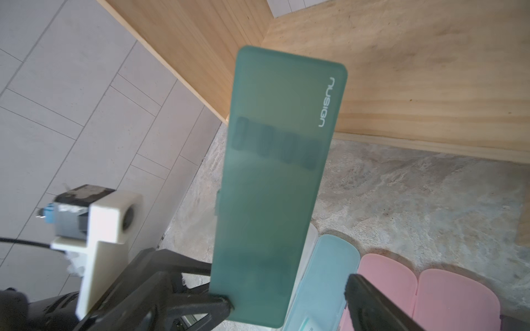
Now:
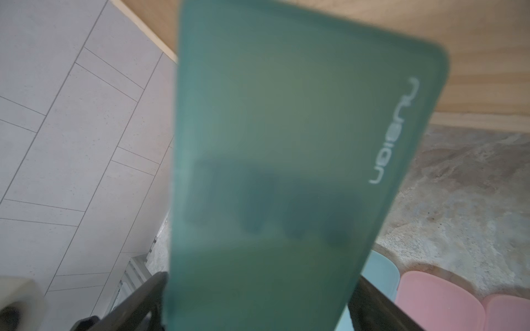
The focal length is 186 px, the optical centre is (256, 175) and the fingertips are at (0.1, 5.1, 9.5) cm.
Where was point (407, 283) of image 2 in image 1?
[366, 263]
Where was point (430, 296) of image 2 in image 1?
[381, 272]
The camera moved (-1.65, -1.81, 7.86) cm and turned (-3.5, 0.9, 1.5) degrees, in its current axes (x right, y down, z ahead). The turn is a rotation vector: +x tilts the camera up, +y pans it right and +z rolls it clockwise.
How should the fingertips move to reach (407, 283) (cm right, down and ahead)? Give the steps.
Match in image 1: (366, 263)
Lens distortion: small
Without the rotation = (366, 263) rotated by (3.5, -0.9, -1.5) degrees = (361, 246)
Parallax in x = 361 - 407 = -46 px
Pixels from centre = 361 - 256 = 105 px
Depth = (focal length * move right - pixels from centre * move ahead) / parallax = (186 * (-1.65) - 105 * 7.86) / (-46) = (-306.9 - 825.3) / (-46) = -1132.2 / (-46) = 24.6 cm
Right of the camera: about 20.1 cm
Down from the camera: about 13.4 cm
Offset = (right, down, depth) - fingertips = (20.1, 13.4, 24.6) - (0.1, 5.1, 9.5) = (20.0, 8.3, 15.1) cm
Between the fingers? no
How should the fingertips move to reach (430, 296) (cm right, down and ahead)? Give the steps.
Match in image 1: (381, 272)
Lens distortion: small
Without the rotation = (381, 272) rotated by (3.5, -0.9, -1.5) degrees = (376, 254)
Parallax in x = 376 - 430 = -54 px
Pixels from centre = 376 - 256 = 120 px
Depth = (focal length * move right - pixels from centre * move ahead) / parallax = (186 * (-1.65) - 120 * 7.86) / (-54) = (-306.9 - 943.2) / (-54) = -1250.1 / (-54) = 23.1 cm
Right of the camera: about 21.7 cm
Down from the camera: about 14.0 cm
Offset = (right, down, depth) - fingertips = (21.7, 14.0, 23.1) - (0.1, 5.1, 9.5) = (21.6, 8.9, 13.6) cm
Between the fingers? no
